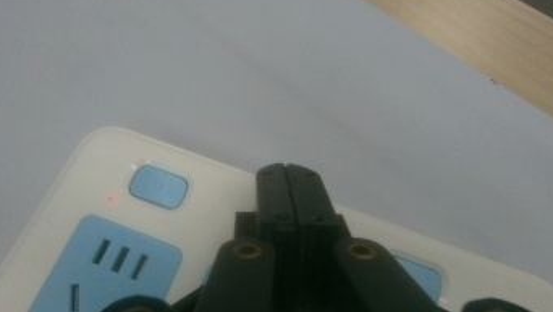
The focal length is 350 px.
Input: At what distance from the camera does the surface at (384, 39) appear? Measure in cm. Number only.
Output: 19.0
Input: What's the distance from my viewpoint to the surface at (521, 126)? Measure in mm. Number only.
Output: 176
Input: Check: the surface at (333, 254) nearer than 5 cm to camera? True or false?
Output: false
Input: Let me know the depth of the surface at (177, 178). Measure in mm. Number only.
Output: 113
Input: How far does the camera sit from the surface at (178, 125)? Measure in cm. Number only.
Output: 15.6
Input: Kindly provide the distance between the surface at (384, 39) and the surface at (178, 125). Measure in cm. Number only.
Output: 11.6
